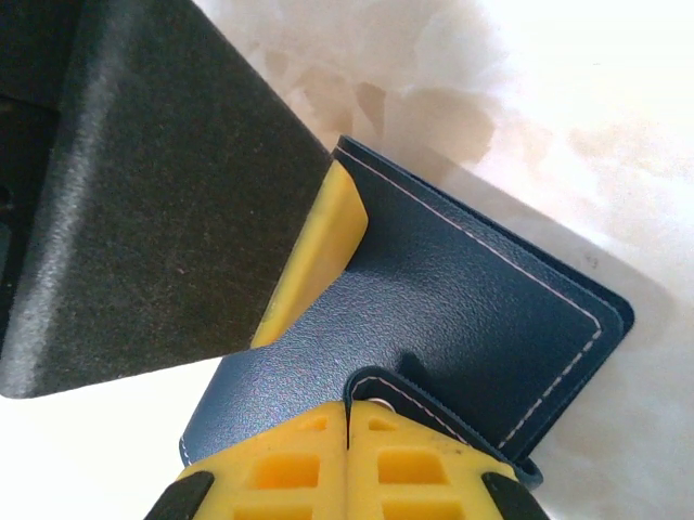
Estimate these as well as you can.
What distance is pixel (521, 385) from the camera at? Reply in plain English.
The camera sees pixel (521, 385) at a depth of 8.8 centimeters.

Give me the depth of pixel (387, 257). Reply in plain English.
Measured from the camera, pixel (387, 257) is 10.4 centimeters away.

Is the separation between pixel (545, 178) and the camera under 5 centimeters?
No.

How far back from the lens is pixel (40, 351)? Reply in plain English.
The z-distance from the camera to pixel (40, 351) is 5.6 centimeters.

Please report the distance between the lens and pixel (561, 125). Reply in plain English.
The range from the camera to pixel (561, 125) is 9.2 centimeters.

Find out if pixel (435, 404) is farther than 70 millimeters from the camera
Yes.

